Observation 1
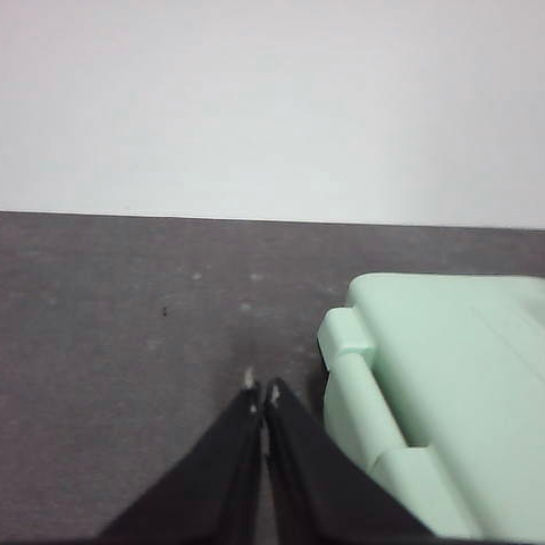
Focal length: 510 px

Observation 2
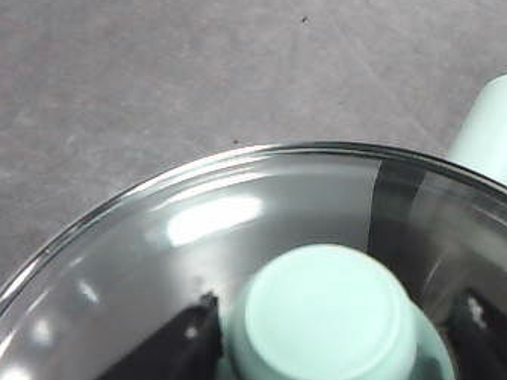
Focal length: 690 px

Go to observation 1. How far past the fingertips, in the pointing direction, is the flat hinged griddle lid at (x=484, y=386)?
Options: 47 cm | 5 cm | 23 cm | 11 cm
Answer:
11 cm
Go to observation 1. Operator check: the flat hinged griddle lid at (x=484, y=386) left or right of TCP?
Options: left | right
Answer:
right
